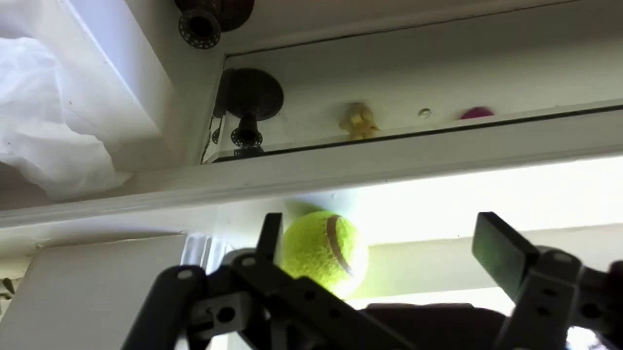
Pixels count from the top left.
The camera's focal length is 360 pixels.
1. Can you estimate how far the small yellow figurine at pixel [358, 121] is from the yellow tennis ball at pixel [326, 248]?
~33.3 cm
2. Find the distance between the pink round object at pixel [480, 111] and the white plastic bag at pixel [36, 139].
~55.9 cm
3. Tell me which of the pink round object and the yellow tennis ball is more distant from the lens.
the pink round object
